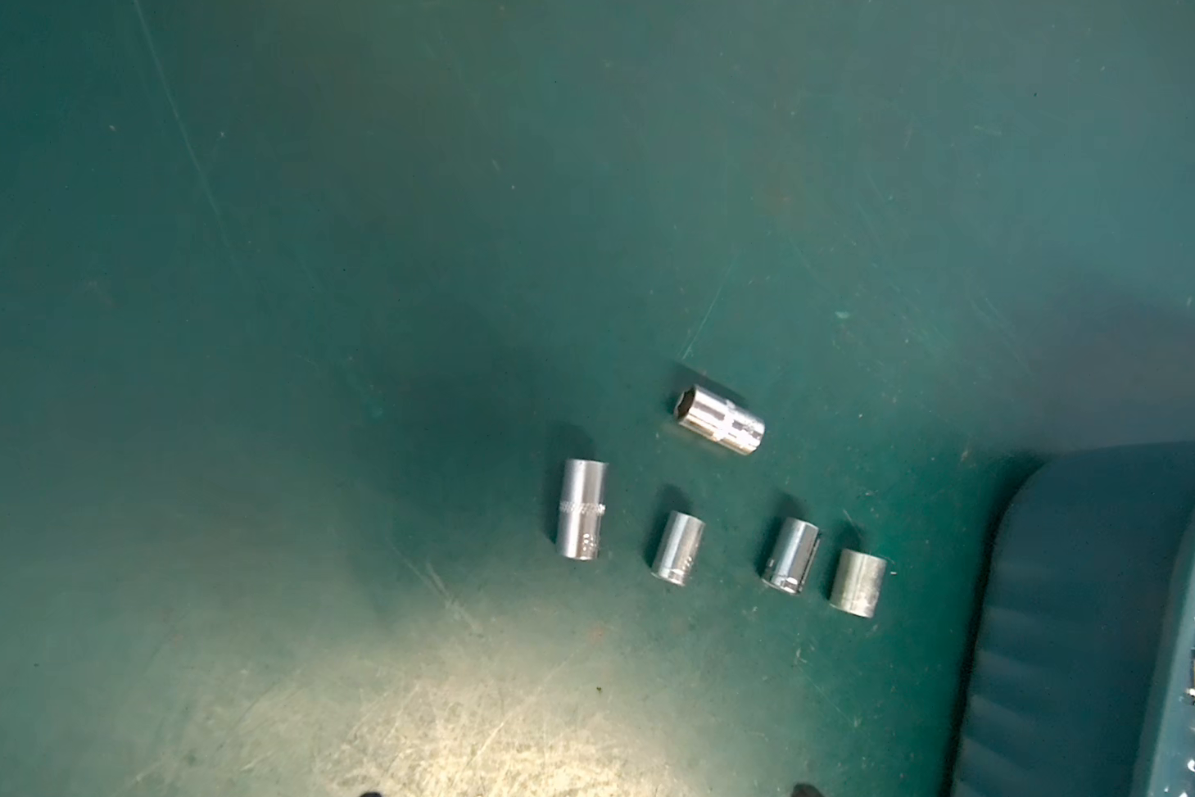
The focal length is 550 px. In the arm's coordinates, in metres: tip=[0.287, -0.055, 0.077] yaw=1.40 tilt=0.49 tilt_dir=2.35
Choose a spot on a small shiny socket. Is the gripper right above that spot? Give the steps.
Small shiny socket: pixel (681, 537)
Spot straight below the gripper: (524, 635)
Gap right in the image ≈ 0.044 m
Gap up in the image ≈ 0.025 m
Image right, in the arm's axes = (cos(yaw), sin(yaw)) = (cos(1.40), sin(1.40)) = (0.170, 0.985)
Image up, in the arm's axes = (-sin(yaw), cos(yaw)) = (-0.985, 0.170)
Move = gap right × image right + gap up × image up = 0.044 × (0.170, 0.985) + 0.025 × (-0.985, 0.170) = (-0.017, 0.048) m
New position = tip + move = (0.287, -0.055) + (-0.017, 0.048) = (0.270, -0.007) m
Distance to move = √((-0.017)² + 0.048²) = 0.051 m
Lined up (within 0.02 m)? 0.051 ≥ 0.02, so no
